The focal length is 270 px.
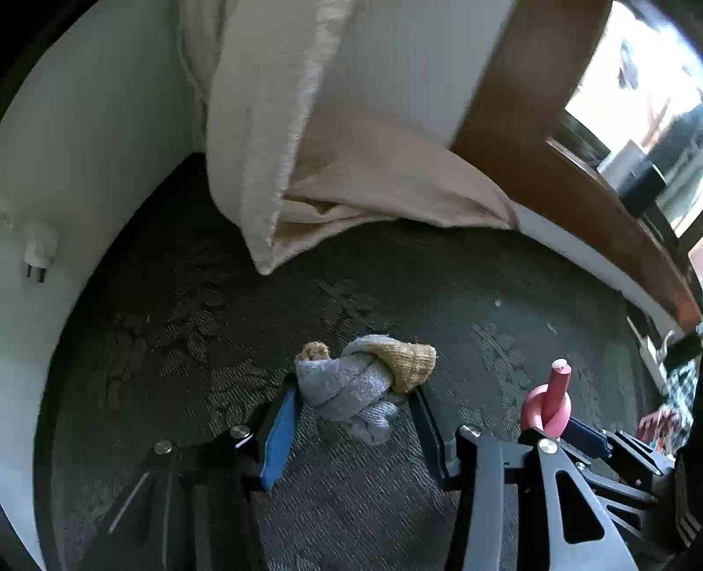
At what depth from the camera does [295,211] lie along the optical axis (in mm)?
240

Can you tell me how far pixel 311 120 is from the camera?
0.783 ft

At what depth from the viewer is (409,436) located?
0.656 ft

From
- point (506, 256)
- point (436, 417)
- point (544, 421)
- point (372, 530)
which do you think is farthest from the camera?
point (506, 256)

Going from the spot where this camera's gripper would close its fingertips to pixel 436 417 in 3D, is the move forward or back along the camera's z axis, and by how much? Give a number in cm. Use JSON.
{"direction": "back", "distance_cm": 4.9}

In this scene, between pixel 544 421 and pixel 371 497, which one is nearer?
pixel 544 421

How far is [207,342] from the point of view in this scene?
204 mm

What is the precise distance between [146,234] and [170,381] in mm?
186

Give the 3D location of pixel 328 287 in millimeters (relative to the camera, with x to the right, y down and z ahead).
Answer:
(-24, -19, 253)

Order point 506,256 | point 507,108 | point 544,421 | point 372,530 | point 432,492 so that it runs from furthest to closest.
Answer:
point 506,256
point 507,108
point 432,492
point 372,530
point 544,421

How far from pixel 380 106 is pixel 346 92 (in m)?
0.044

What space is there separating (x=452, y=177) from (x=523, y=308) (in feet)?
0.608

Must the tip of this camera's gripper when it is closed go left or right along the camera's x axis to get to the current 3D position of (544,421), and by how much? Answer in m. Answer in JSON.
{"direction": "right", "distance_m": 0.117}

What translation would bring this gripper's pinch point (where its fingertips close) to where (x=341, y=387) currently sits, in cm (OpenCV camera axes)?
(-0.4, -0.7, -4.0)

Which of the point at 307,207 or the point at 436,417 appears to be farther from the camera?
the point at 307,207

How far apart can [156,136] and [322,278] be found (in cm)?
30.0

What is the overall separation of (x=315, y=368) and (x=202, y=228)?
9.97 inches

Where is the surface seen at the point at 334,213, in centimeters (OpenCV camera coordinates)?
(-2.0, -9.5, 25.8)

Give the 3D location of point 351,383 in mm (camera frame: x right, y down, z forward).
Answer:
(-1, 26, 90)

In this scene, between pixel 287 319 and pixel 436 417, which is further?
pixel 287 319

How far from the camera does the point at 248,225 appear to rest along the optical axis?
0.194 m

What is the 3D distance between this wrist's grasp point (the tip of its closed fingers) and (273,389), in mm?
97

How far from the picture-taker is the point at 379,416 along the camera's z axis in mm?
93

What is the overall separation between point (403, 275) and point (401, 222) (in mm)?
80

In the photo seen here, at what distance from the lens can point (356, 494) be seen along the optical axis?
170mm

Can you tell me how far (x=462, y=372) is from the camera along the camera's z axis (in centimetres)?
23.7

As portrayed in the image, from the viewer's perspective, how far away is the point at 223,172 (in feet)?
0.574
